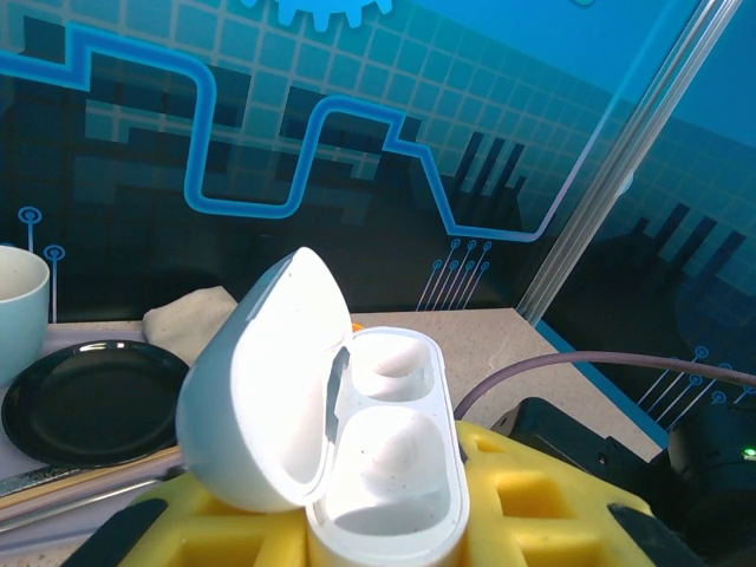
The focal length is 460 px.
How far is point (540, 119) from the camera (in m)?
0.657
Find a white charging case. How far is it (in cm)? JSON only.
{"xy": [396, 455], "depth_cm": 6.8}
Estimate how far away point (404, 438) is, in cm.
6.9
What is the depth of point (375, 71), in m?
0.498
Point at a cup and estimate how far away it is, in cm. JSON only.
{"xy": [18, 306], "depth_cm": 35.8}
